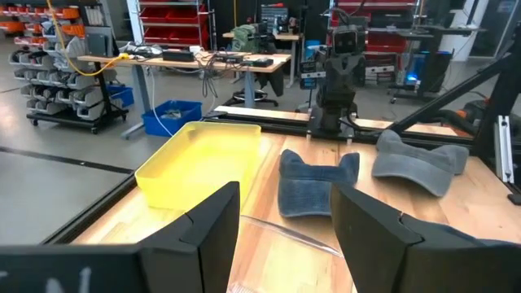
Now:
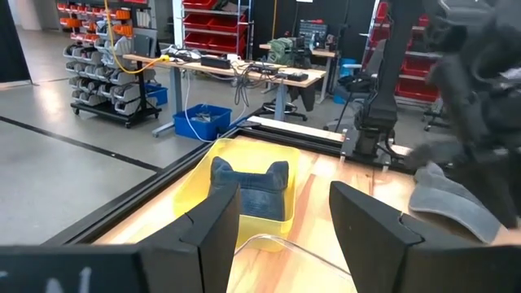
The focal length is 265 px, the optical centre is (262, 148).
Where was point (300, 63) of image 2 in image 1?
[265, 49]
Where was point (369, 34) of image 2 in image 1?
[329, 14]
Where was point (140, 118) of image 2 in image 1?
[107, 122]
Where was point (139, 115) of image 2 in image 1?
[105, 119]
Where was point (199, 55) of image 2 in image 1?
[160, 50]
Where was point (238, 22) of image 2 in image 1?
[198, 12]
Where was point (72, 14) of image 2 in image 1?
[12, 16]
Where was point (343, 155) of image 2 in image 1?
[308, 134]
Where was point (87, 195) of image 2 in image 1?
[59, 208]
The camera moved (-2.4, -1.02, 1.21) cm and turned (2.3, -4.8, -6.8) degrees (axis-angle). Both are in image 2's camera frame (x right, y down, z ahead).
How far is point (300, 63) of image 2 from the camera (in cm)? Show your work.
In image 1: (265, 49)
Lens distortion: small
Without the rotation = (265, 49) rotated by (-2.3, 4.8, 6.8) degrees = (298, 63)
Parallax in x = 298 - 300 = -2 px, too small to triangulate
Depth by eye ≈ 260.4 cm
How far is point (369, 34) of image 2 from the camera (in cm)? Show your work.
In image 1: (329, 14)
Lens distortion: small
Without the rotation = (329, 14) rotated by (-2.3, 4.8, 6.8) degrees = (367, 34)
Parallax in x = 367 - 369 = -2 px, too small to triangulate
Depth by eye ≈ 359.2 cm
